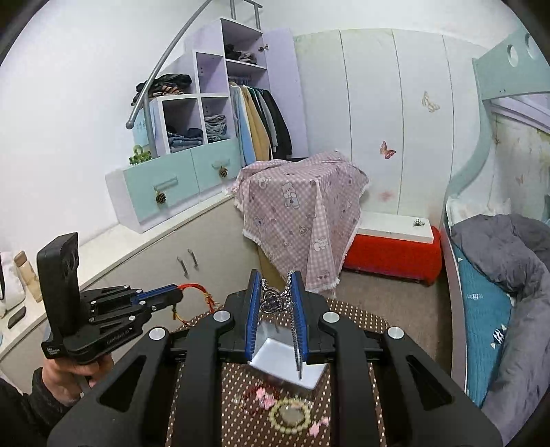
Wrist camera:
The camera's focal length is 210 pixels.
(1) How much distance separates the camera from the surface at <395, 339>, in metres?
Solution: 0.062
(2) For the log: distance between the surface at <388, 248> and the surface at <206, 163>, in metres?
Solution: 1.222
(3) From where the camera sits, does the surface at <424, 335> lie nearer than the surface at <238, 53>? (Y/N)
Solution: Y
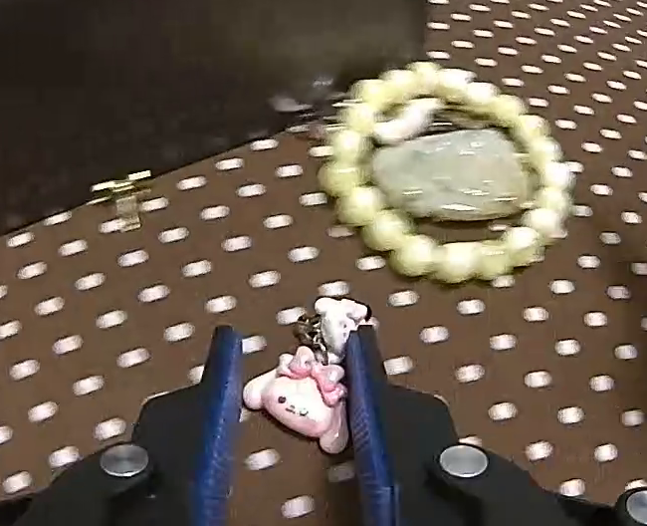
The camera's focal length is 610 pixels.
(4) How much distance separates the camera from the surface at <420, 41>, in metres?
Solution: 0.166
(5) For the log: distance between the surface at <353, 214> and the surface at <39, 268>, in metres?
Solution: 0.079
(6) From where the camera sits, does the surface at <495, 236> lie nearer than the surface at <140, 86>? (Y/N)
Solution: N
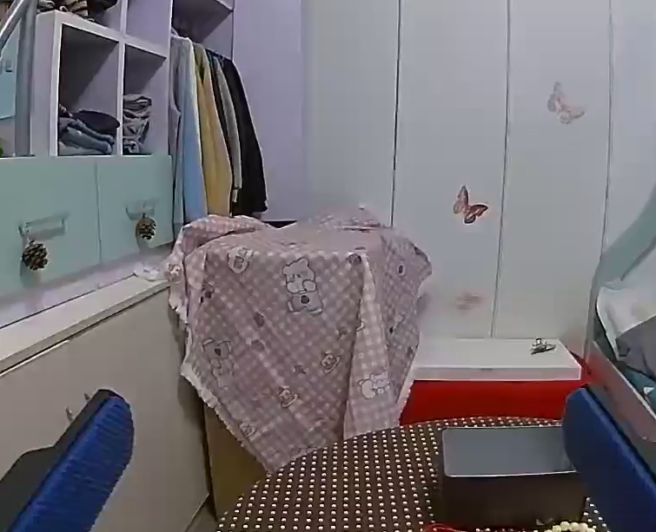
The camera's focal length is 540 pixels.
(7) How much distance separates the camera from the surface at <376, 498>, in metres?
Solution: 0.509
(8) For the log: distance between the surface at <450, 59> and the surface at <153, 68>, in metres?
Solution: 1.021
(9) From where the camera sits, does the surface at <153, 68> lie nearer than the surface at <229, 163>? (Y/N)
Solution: Y
